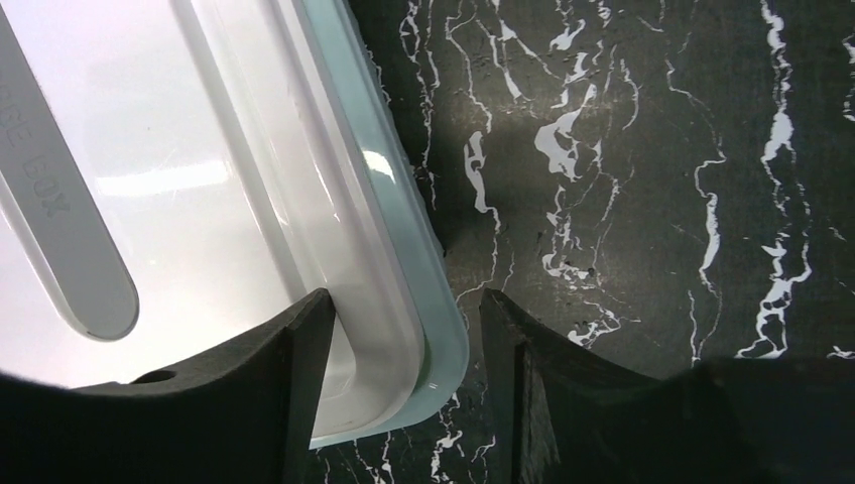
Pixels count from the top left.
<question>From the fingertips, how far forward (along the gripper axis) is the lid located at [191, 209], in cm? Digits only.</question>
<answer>2.4</answer>
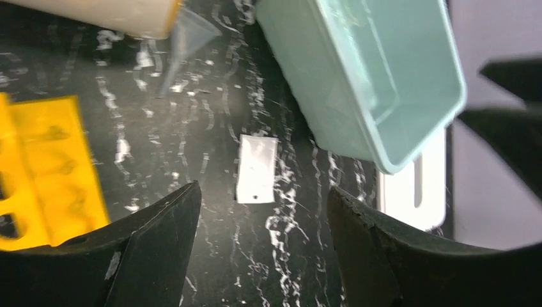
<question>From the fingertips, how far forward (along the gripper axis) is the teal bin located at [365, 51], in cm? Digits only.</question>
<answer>37.1</answer>
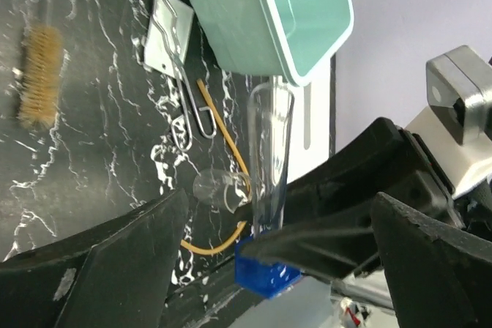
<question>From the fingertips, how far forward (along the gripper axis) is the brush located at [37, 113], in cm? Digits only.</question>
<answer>12.4</answer>
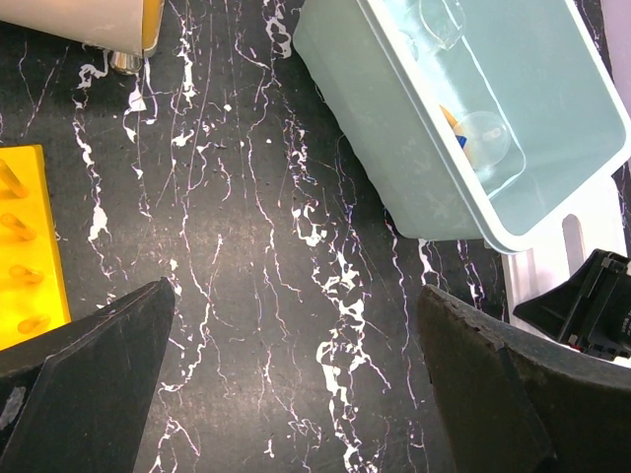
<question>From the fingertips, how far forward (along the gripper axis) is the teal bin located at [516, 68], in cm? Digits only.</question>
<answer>33.7</answer>
